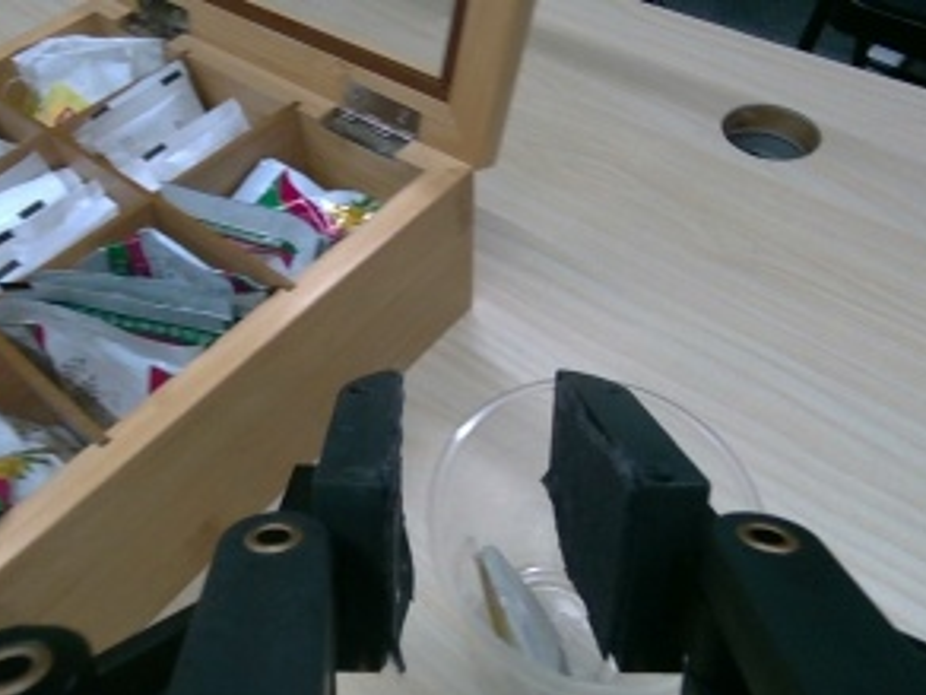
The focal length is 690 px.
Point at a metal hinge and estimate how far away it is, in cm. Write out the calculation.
Location: (375, 119)
Edge pixels: (362, 145), (384, 96)
Size in pixels = sqrt((384 - 362)^2 + (145 - 96)^2) = 54 px
Actual size: about 2.0 cm
Depth = focal length * actual size / size in pixels = 690 * 2.0 / 54 = 25.6 cm
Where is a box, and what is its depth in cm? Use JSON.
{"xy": [90, 556], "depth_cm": 18.6}
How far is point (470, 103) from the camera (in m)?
0.234
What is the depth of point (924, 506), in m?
0.237
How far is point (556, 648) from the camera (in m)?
0.213
